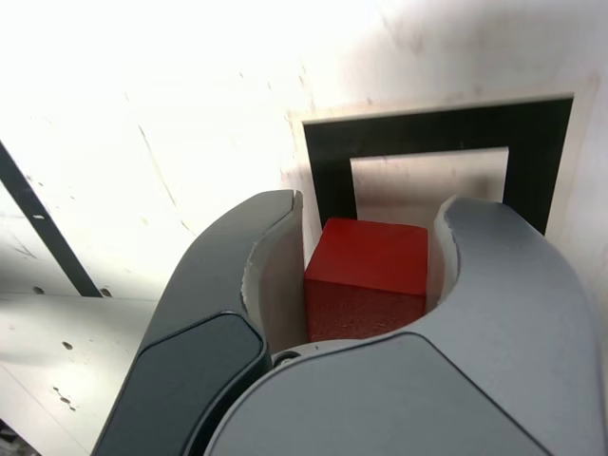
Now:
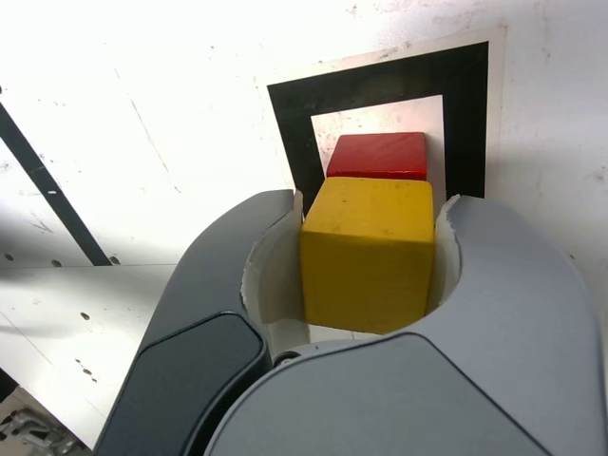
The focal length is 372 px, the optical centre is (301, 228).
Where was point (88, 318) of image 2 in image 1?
[71, 348]
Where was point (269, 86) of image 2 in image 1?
[305, 125]
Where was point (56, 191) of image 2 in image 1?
[44, 216]
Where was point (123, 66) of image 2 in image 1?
[133, 87]
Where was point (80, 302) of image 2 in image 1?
[62, 331]
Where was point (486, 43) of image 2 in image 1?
[571, 99]
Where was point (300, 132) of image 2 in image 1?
[336, 176]
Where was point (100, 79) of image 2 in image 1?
[104, 99]
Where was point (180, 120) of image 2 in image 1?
[196, 151]
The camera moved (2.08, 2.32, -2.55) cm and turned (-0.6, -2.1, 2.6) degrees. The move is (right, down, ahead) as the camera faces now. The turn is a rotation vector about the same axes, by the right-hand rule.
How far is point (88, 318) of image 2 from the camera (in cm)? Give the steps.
Same point in image 1: (71, 348)
Lens distortion: small
With the camera's turn undone = (71, 348) rotated by (0.6, 2.1, -2.6) degrees = (96, 351)
Shift in y = 351 − 318 = 33 px
Pixels from centre = 351 − 228 = 123 px
Depth = (focal length × move down − pixels from centre × move ahead) / shift = (372 × 2.32 − 123 × (-2.55)) / 33 = (863.04 − (-313.65)) / 33 = 1176.69 / 33 = 35.7 cm
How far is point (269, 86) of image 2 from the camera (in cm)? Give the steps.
Same point in image 1: (305, 125)
Lens distortion: small
With the camera's turn undone = (305, 125) rotated by (0.6, 2.1, -2.6) degrees = (314, 120)
Shift in x = 314 − 269 = 45 px
Pixels from centre = 314 − 301 = 13 px
Depth = (focal length × move right − pixels from centre × move ahead) / shift = (372 × 2.08 − 13 × (-2.55)) / 45 = (773.76 − (-33.15)) / 45 = 806.91 / 45 = 17.9 cm
